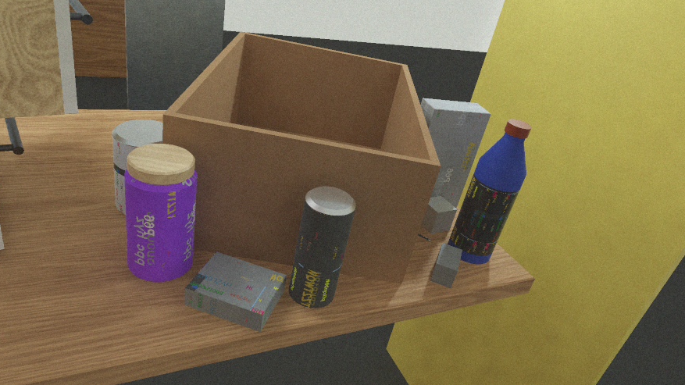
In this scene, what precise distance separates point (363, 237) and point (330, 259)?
0.08 metres

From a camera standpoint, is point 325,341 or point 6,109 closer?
point 6,109

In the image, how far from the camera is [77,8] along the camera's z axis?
551 mm

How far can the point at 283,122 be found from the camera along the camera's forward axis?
92.8 centimetres

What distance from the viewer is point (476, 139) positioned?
723mm

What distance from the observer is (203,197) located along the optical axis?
56.0 centimetres

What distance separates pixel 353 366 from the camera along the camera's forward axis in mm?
1620

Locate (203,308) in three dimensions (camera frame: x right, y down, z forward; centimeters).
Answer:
(-14.5, 12.1, 51.1)

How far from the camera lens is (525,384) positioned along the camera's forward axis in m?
1.16

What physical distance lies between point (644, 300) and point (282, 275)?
71.2 cm

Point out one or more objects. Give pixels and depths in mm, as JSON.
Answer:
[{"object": "box", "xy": [235, 290], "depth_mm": 514}, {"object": "block", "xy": [446, 265], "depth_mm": 619}, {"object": "can", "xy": [321, 246], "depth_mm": 500}, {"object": "jar", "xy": [160, 211], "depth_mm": 486}]

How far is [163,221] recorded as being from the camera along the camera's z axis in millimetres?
493

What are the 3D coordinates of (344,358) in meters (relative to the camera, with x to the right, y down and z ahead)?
(0.008, 0.558, 1.641)

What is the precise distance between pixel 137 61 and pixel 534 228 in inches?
82.89

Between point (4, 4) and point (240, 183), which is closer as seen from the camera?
point (4, 4)

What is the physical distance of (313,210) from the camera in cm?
48.5

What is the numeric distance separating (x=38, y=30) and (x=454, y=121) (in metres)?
0.51
